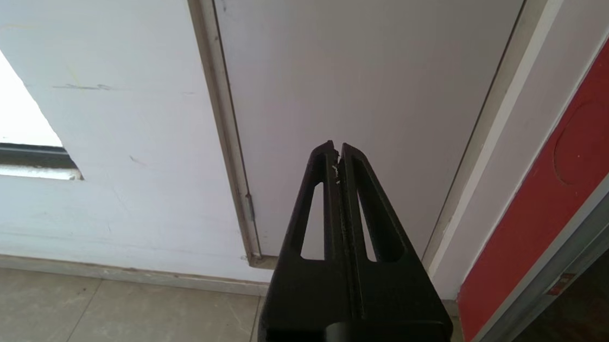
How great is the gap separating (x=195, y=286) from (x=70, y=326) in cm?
42.7

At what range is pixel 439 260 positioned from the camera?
100.2cm

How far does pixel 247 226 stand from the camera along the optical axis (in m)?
1.04

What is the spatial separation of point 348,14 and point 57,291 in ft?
4.54

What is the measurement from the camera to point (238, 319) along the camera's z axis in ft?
3.94

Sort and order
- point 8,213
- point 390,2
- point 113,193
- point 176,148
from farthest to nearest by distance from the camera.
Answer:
1. point 8,213
2. point 113,193
3. point 176,148
4. point 390,2

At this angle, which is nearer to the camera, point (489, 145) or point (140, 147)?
point (489, 145)

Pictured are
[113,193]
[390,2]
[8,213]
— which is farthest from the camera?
[8,213]

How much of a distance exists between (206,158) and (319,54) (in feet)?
1.19

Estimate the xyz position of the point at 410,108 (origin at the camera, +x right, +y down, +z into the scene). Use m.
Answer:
(0.212, -0.126, 0.702)

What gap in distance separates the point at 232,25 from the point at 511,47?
48.4cm

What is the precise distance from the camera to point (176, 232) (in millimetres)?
1059

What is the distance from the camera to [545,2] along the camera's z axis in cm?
53.5

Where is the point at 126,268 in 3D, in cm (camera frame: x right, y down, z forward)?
(-63.4, 34.6, 125.8)

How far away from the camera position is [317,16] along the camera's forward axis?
0.59 meters

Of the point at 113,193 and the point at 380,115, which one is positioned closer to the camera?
the point at 380,115

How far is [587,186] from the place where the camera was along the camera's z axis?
0.55 metres

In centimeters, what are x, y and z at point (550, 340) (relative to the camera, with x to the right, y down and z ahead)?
(61.3, 42.4, 87.1)

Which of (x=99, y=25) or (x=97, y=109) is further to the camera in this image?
(x=97, y=109)

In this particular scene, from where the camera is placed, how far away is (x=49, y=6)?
23.78 inches

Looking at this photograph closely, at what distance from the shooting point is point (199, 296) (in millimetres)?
1260

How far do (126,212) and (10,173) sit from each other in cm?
31.6

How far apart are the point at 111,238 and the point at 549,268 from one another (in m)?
1.18
